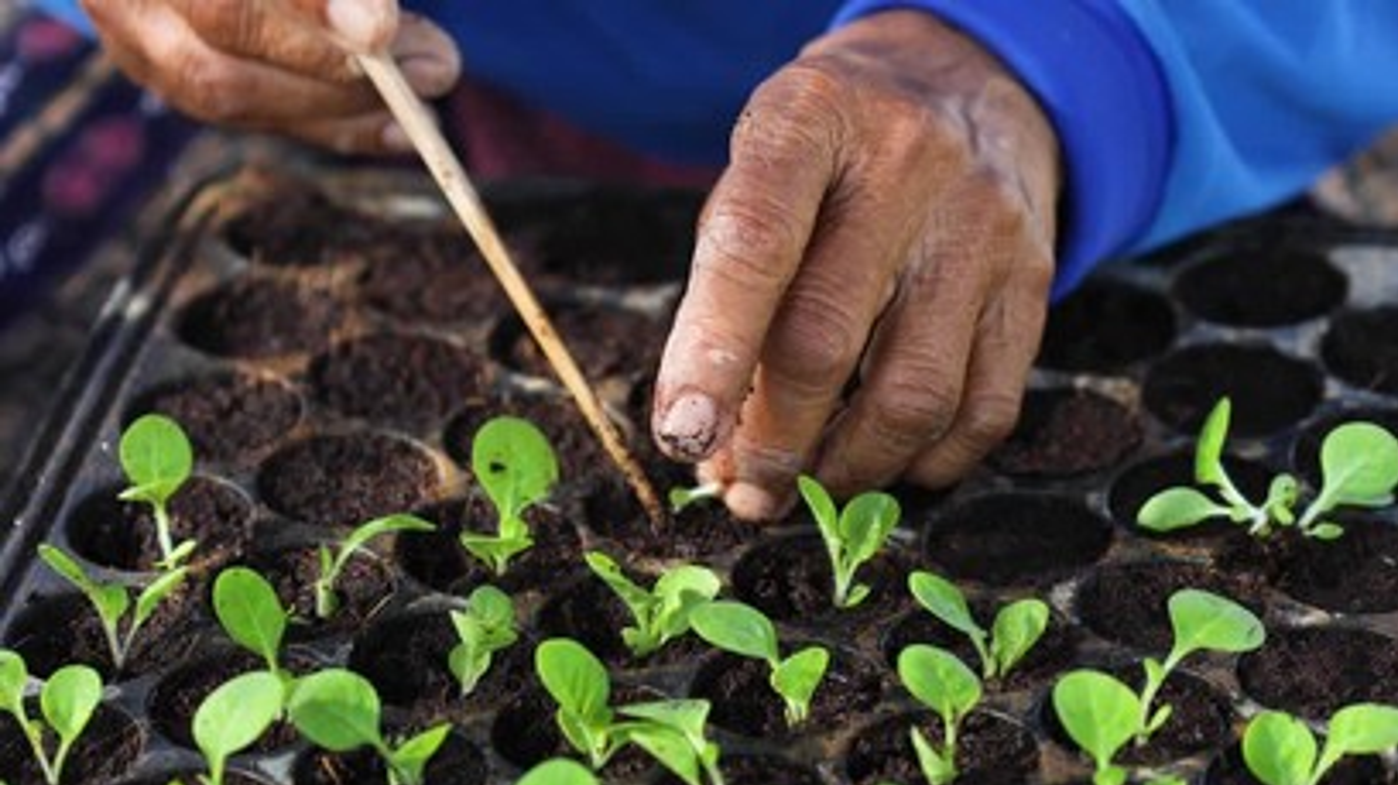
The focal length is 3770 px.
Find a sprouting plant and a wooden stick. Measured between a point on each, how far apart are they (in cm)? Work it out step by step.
Sprouting plant: at (1341, 464), depth ≈ 82.9 cm
Wooden stick: at (505, 265), depth ≈ 83.3 cm
Gap across the image ≈ 18.9 cm
Depth gap = 83.3 - 82.9 = 0.4 cm
Straight-line distance = sqrt(gap across the image^2 + depth gap^2) = sqrt(18.9^2 + 0.4^2) = 18.9 cm
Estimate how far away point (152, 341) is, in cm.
93.2
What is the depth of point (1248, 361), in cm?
91.9
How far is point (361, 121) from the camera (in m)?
0.946
